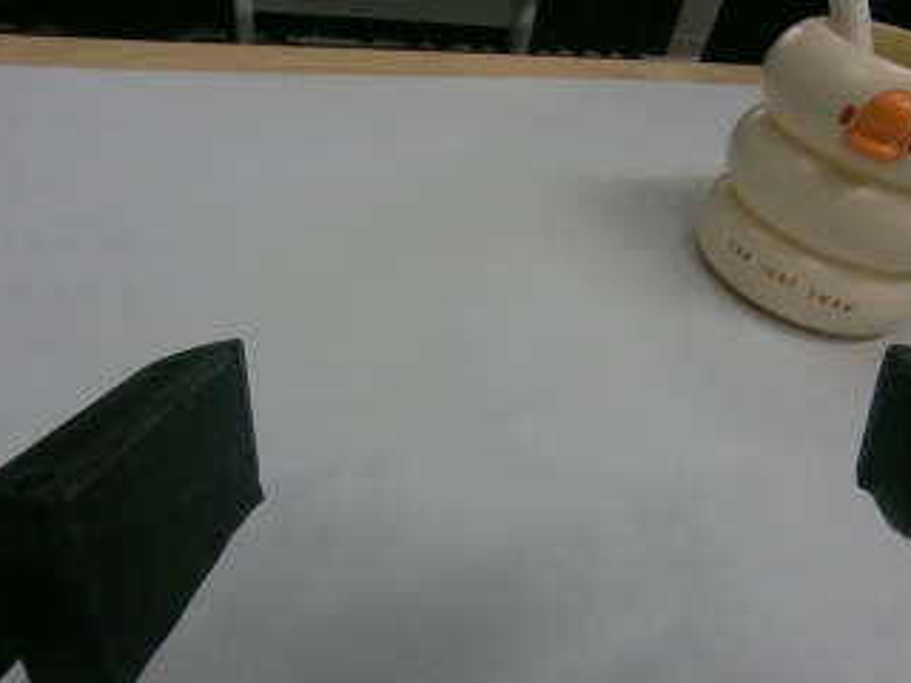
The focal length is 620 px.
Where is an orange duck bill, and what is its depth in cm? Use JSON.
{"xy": [883, 123], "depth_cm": 19.5}
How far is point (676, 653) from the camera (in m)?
0.15
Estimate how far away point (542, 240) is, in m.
0.27
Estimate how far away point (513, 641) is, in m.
0.14
